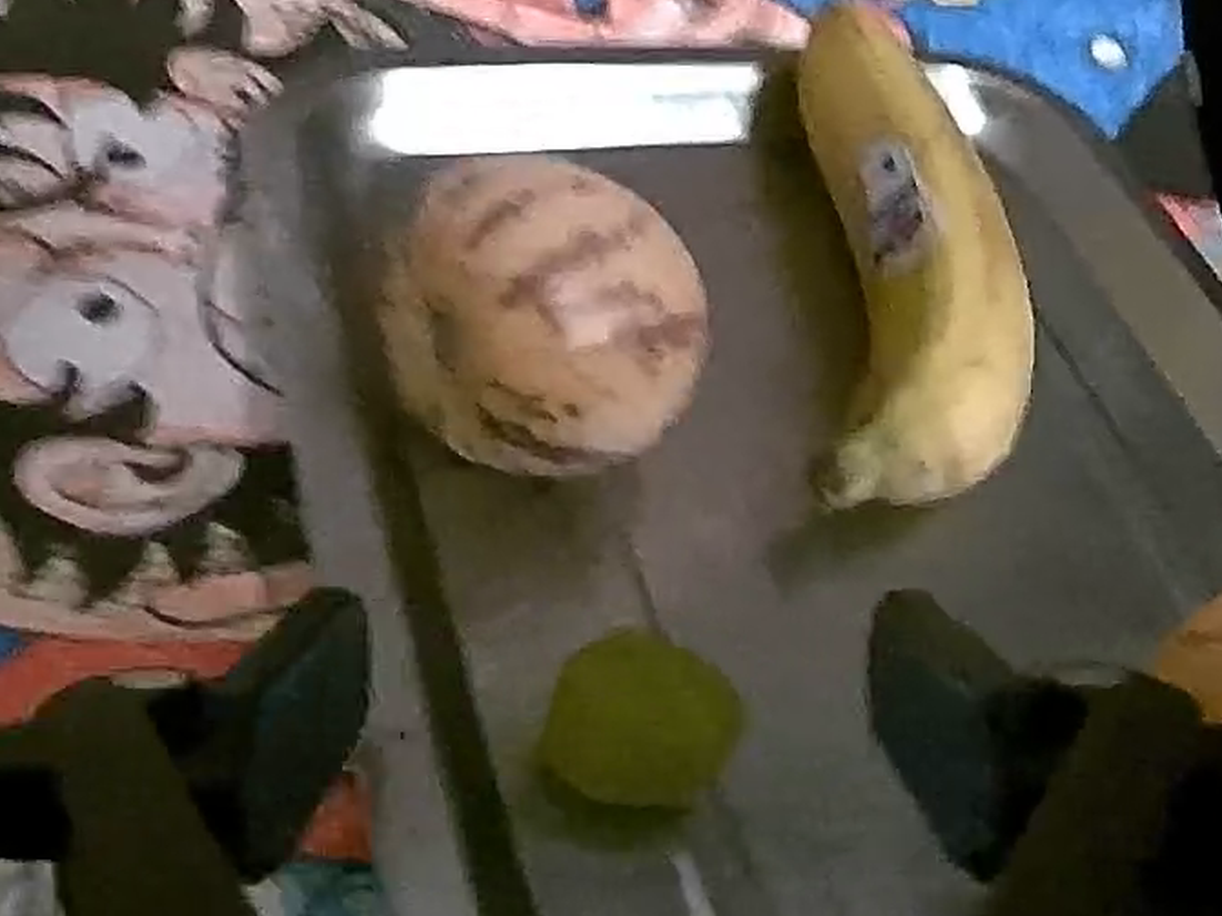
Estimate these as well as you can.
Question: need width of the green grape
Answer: 3 centimeters

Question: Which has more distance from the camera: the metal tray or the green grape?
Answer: the metal tray

